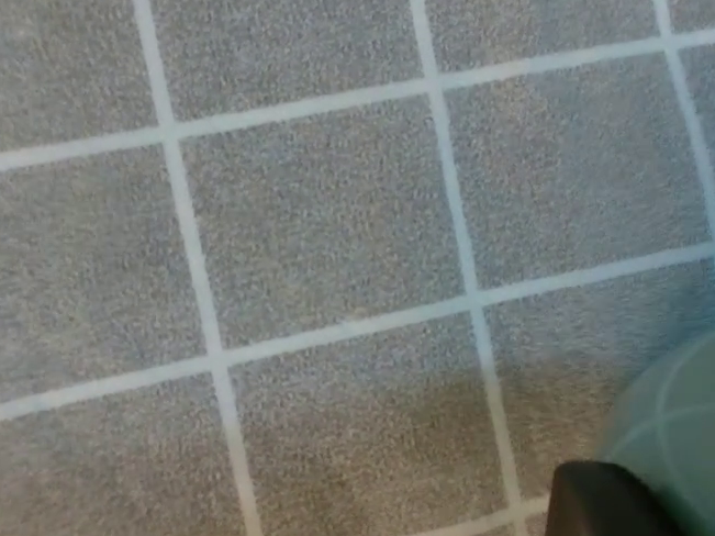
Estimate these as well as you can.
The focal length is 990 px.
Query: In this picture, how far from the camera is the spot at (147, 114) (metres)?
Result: 0.158m.
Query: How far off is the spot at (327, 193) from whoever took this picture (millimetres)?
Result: 168mm.
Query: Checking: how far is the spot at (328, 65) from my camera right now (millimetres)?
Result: 168mm.
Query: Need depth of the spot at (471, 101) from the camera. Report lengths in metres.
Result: 0.176m.
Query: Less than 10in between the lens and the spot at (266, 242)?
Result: Yes.
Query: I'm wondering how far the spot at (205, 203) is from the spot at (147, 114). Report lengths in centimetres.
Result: 1.7cm.
